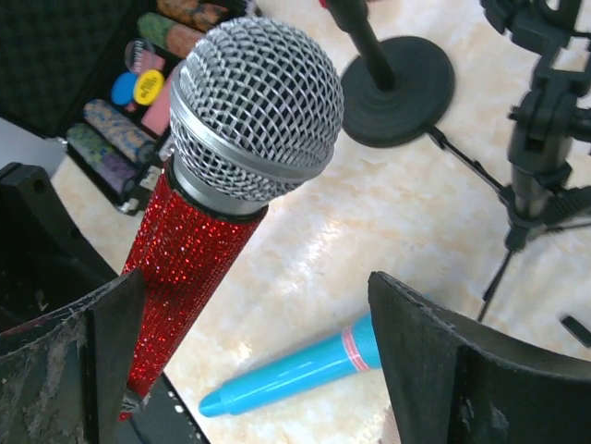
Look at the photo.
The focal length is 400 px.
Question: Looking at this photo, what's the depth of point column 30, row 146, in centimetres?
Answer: 63.7 centimetres

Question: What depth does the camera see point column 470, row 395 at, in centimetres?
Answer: 7.8 centimetres

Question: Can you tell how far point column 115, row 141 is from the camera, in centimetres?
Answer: 50.6 centimetres

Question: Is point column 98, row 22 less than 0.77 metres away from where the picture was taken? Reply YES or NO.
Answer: YES

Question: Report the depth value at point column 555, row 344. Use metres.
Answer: 0.282 metres

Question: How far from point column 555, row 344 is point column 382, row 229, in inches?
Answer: 5.8 inches

